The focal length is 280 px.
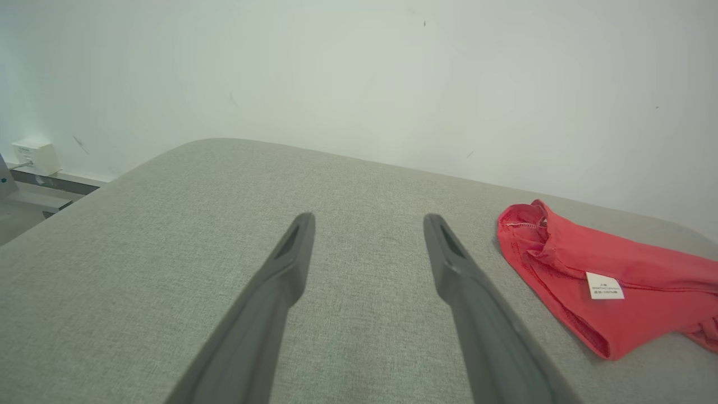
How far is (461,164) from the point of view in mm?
671

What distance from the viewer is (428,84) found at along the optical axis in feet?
1.93

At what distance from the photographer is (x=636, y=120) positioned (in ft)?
1.96

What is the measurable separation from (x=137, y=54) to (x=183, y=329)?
0.70 meters

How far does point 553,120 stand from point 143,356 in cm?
79.8

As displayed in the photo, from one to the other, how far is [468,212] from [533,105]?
1.370 ft

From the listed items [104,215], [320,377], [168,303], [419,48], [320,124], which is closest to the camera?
[320,377]

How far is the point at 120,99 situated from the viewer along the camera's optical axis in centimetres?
62.9

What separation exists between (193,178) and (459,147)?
1.840 feet

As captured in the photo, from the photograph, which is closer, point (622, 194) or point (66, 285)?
point (66, 285)

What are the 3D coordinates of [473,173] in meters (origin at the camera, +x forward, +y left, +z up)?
(0.680, -0.287, 0.103)

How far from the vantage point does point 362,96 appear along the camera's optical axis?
1.993 feet

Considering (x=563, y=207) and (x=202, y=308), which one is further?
(x=563, y=207)

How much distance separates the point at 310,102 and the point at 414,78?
0.782 ft

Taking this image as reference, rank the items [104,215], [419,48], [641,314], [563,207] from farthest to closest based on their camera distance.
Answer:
1. [419,48]
2. [563,207]
3. [104,215]
4. [641,314]

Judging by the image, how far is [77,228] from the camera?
0.817 ft

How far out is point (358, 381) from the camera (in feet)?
0.59

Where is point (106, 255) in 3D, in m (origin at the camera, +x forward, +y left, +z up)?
(0.226, 0.220, -0.035)

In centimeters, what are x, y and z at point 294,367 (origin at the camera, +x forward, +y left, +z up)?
(18.0, 4.3, -10.3)

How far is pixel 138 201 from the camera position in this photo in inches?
11.52

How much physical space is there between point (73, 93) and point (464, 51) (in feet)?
3.05

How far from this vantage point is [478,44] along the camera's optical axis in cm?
54.7

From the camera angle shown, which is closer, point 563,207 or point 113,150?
point 563,207
